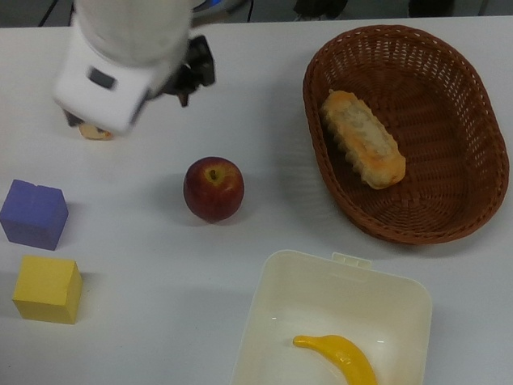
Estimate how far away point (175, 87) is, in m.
0.690
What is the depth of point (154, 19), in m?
0.485
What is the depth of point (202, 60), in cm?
66.6
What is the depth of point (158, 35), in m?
0.521
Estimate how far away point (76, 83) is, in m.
0.552
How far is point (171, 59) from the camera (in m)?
0.568
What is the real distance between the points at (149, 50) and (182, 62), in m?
0.142
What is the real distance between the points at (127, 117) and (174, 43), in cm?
6.6
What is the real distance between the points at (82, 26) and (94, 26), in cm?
1.8
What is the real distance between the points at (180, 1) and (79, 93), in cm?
11.4
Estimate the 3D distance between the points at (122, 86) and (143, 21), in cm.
7.6
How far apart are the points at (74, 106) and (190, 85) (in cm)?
18.7
